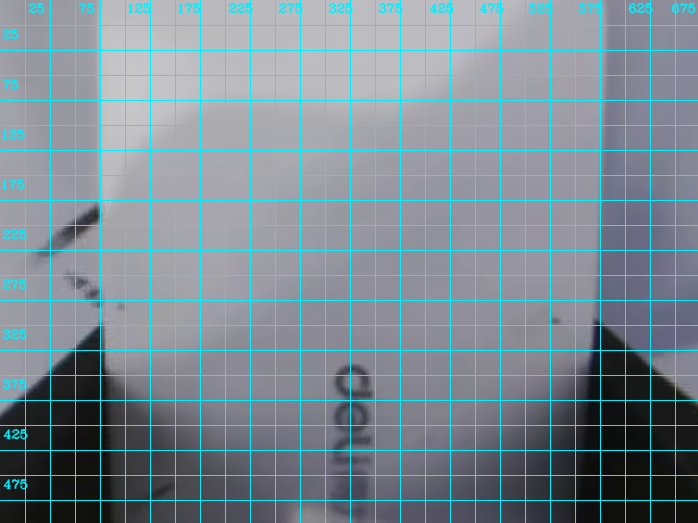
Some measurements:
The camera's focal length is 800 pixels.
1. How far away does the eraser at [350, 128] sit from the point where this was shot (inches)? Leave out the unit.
3.8
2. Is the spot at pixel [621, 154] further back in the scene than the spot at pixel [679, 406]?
Yes
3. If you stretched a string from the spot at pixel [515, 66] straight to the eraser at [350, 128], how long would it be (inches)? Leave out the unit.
0.9
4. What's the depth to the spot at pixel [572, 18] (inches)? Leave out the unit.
3.8
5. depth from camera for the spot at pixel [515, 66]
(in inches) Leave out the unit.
3.8
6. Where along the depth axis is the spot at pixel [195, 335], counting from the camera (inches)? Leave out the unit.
4.0
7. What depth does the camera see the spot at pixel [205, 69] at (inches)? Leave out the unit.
3.8
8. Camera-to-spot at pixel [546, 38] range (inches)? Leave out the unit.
3.8
